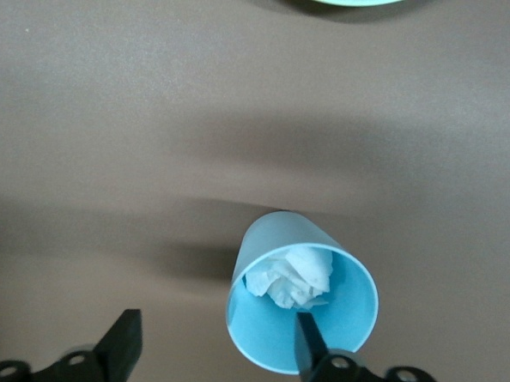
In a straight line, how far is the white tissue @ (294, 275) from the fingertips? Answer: 0.063 m
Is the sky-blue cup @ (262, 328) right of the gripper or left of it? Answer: Right
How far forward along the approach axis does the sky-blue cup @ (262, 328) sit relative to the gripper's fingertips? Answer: 0.034 m
